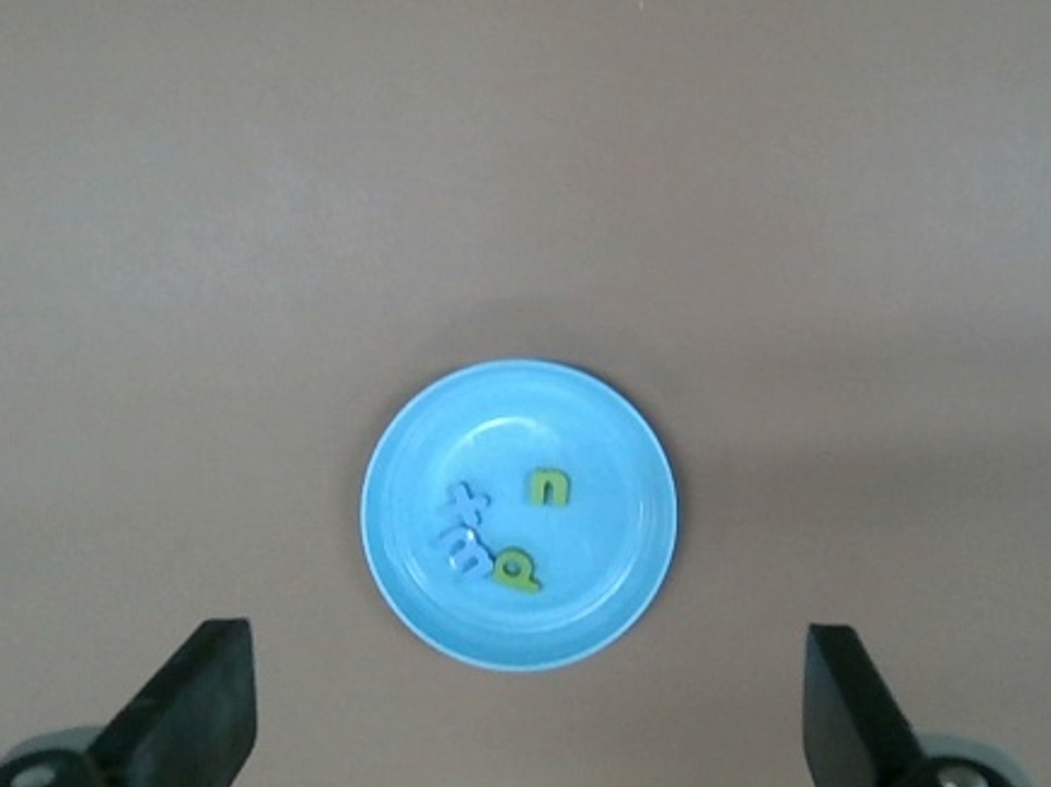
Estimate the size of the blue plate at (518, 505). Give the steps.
Physical size ≈ 19.8 cm
Edges: (363, 515), (675, 515)
Size in pixels = 675 - 363 = 312 px
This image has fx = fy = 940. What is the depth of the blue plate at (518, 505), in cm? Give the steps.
Distance from the camera = focal length · physical size / size in pixels = 940 · 19.8 / 312 = 59.7 cm
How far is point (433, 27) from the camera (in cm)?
60.3
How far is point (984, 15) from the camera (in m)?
0.610
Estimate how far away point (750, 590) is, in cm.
62.0
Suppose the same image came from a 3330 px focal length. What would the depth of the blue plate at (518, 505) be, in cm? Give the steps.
Distance from the camera = focal length · physical size / size in pixels = 3330 · 19.8 / 312 = 211.3 cm
